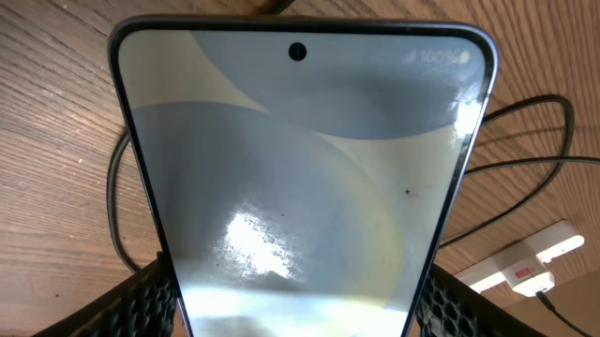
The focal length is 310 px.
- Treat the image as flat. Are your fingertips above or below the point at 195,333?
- above
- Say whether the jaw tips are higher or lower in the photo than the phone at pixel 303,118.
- lower
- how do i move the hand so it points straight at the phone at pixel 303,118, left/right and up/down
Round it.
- 0 inches to the right, then 2 inches up
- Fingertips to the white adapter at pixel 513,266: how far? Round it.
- 17 inches
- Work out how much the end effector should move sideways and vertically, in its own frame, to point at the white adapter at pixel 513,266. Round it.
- 11 inches to the right, then 9 inches down
